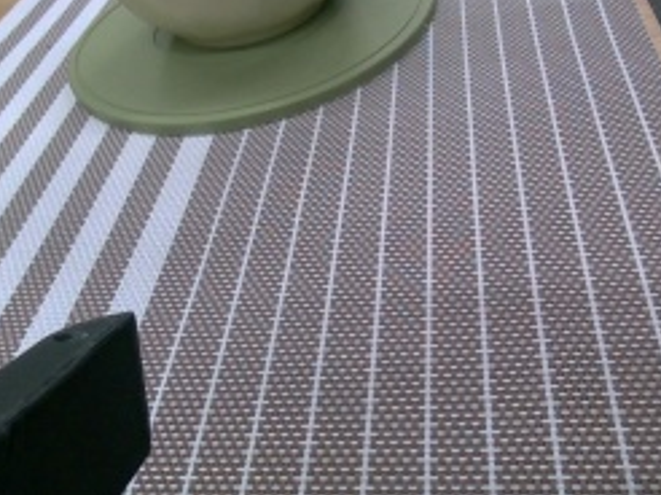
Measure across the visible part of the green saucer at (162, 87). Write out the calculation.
Physical span ≈ 14.2 cm
Opposite edges: (70, 82), (419, 33)
Span in the image = √((419 - 70)² + (82 - 33)²) = 352 px
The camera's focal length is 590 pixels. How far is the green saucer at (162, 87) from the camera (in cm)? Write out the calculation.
Depth = focal length · physical span / span in the image = 590 · 14.2 / 352 = 23.8 cm
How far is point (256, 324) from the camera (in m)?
0.149
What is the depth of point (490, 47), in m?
0.213
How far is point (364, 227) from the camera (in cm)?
16.5
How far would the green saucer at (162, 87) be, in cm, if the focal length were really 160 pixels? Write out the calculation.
Depth = focal length · physical span / span in the image = 160 · 14.2 / 352 = 6.5 cm
